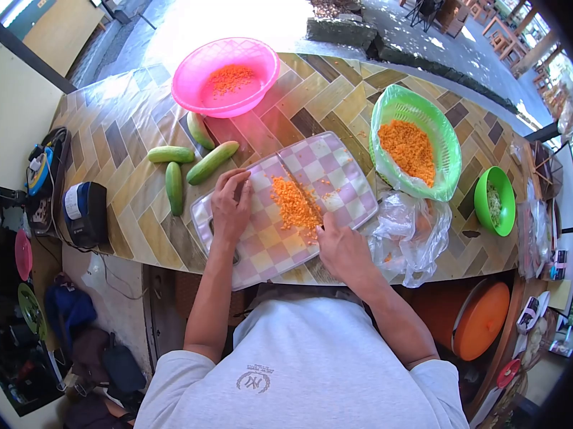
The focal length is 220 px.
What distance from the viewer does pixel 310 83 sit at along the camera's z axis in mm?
489

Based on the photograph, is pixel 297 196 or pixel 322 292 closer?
pixel 297 196

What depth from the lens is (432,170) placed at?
420 mm

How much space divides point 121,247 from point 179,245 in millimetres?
172

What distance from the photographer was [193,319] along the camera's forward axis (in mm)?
352

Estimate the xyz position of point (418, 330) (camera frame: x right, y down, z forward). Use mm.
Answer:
(225, 193, 283)

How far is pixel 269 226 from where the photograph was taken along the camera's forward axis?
17.03 inches

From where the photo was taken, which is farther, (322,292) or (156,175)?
(322,292)

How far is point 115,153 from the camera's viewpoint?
17.94 inches

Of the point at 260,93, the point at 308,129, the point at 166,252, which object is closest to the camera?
the point at 260,93

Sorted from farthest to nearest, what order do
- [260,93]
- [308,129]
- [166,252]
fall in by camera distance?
[308,129] > [166,252] > [260,93]

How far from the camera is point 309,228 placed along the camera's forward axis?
0.435m

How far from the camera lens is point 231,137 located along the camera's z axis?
0.466 m

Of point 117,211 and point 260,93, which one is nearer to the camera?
point 260,93

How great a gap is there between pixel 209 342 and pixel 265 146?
16.54 inches

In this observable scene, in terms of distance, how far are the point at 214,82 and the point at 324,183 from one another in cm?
38.5

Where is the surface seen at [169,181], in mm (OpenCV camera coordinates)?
(-246, -69, 415)

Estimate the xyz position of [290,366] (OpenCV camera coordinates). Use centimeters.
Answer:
(1.0, 19.5, 23.4)

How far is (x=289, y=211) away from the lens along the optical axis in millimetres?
438

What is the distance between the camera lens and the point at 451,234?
1.516ft

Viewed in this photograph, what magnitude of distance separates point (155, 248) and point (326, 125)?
48.3cm

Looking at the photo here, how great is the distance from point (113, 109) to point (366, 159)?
754 millimetres

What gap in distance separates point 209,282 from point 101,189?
1.350 ft
